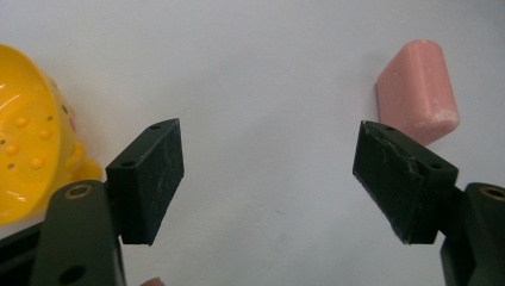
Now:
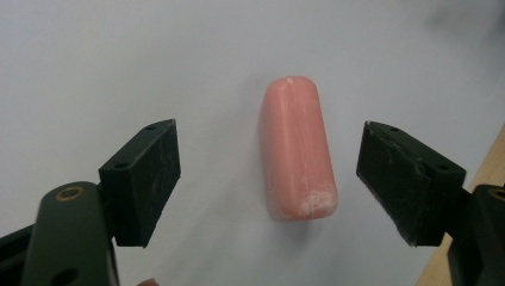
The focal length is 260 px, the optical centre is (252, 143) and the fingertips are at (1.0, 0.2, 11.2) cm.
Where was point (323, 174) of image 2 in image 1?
[449, 100]
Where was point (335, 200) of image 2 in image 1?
[458, 118]
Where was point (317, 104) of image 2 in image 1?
[442, 59]
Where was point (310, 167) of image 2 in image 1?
[440, 94]
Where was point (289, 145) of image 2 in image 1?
[423, 80]
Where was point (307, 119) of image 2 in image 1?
[437, 66]
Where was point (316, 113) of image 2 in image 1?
[442, 64]
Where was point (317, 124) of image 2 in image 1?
[444, 71]
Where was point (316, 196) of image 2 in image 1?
[445, 111]
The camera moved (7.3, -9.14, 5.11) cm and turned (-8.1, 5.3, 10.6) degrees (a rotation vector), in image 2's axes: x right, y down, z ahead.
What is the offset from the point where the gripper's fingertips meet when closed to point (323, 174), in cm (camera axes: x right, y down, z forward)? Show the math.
In image 1: (449, 100)
Lens distortion: small
Without the rotation = (449, 100) rotated by (8.1, -5.3, -10.6) degrees = (407, 32)
Parallax in y = 32 - 174 = -142 px
Pixels from centre = 32 - 143 = -111 px
Depth = (focal length · move down - pixels from centre · move ahead) / parallax = (260 · (-9.14) - (-111) · 5.11) / (-142) = (-2376.4 - (-567.21)) / (-142) = -1809.19 / (-142) = 12.7 cm
Right of the camera = (x - centre x) · depth / focal length = (323 - 252) · 12.7 / 260 = 3.5 cm
Down from the camera = (y - centre y) · depth / focal length = (174 - 143) · 12.7 / 260 = 1.5 cm
Offset = (right, down, depth) - fingertips = (3.5, 1.5, 12.7) - (1.0, 0.2, 11.2) = (2.5, 1.3, 1.5) cm
Between the fingers? maybe
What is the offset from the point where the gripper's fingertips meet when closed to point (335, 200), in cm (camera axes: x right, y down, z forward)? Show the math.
In image 1: (458, 118)
Lens distortion: small
Without the rotation = (458, 118) rotated by (8.1, -5.3, -10.6) degrees = (416, 49)
Parallax in y = 49 - 200 = -151 px
Pixels from centre = 49 - 143 = -94 px
Depth = (focal length · move down - pixels from centre · move ahead) / parallax = (260 · (-9.14) - (-94) · 5.11) / (-151) = (-2376.4 - (-480.34)) / (-151) = -1896.06 / (-151) = 12.6 cm
Right of the camera = (x - centre x) · depth / focal length = (335 - 252) · 12.6 / 260 = 4.0 cm
Down from the camera = (y - centre y) · depth / focal length = (200 - 143) · 12.6 / 260 = 2.8 cm
Offset = (right, down, depth) - fingertips = (4.0, 2.8, 12.6) - (1.0, 0.2, 11.2) = (3.0, 2.6, 1.4) cm
Between the fingers? no
